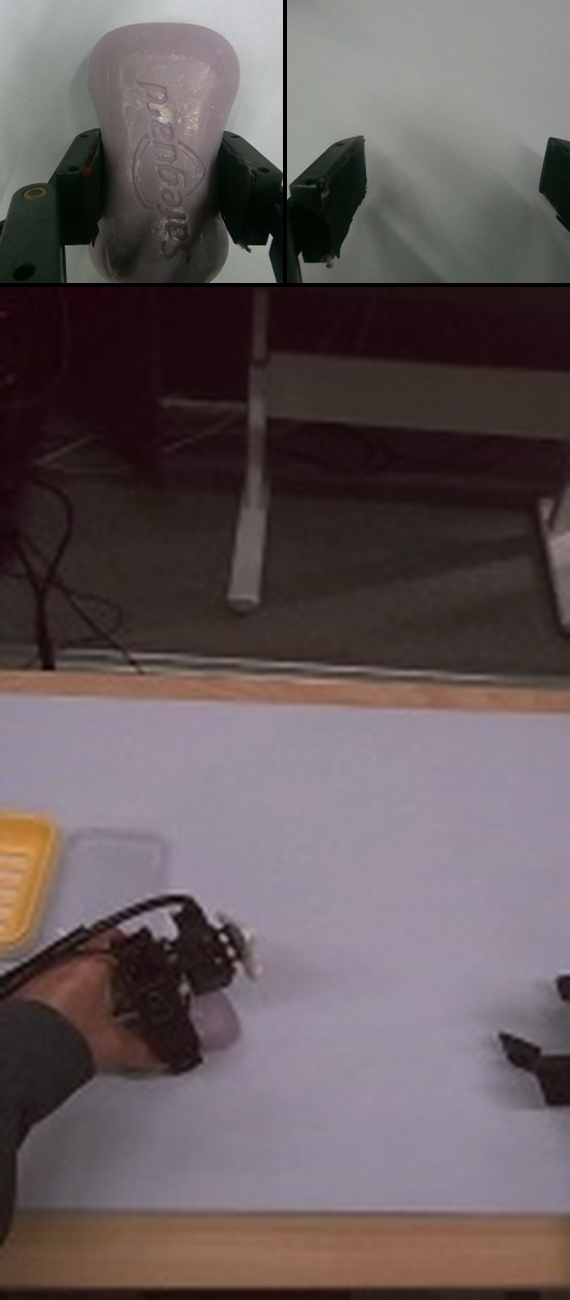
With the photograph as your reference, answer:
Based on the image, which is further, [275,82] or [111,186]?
[275,82]

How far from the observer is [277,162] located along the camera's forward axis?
115 mm

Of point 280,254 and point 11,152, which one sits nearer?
point 280,254

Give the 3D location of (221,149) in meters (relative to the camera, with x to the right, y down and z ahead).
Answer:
(0.026, 0.003, 0.086)

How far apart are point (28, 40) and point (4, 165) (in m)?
0.056

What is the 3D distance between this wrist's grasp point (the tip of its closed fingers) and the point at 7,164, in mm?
68

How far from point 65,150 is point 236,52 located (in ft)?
0.272

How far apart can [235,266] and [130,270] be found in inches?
2.94

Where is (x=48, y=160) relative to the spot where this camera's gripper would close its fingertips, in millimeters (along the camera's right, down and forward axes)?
(-48, 7, 2)

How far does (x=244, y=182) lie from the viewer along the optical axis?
0.233 ft

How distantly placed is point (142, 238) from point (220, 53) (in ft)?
0.193

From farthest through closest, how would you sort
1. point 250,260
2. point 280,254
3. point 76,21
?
point 250,260 > point 76,21 > point 280,254

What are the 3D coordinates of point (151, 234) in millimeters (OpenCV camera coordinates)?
(3, 26, 72)

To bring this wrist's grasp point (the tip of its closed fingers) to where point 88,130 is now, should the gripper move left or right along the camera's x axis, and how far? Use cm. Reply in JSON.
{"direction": "left", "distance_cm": 2.9}

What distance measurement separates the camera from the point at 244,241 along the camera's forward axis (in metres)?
0.075

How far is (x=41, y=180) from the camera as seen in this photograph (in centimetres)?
11.6

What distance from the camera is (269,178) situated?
68mm

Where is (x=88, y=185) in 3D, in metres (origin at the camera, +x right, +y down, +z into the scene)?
(-0.015, 0.012, 0.071)

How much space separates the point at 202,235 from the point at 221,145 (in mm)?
29

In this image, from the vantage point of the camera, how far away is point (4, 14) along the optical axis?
0.330ft

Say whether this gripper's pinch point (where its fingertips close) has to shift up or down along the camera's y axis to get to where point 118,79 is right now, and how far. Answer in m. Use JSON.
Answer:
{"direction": "up", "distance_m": 0.020}

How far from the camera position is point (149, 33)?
0.077m

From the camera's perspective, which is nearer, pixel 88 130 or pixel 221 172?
pixel 221 172

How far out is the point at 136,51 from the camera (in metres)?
0.074

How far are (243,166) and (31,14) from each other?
0.097 m

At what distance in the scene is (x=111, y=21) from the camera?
0.102 m

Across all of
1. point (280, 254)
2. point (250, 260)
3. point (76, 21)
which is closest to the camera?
point (280, 254)
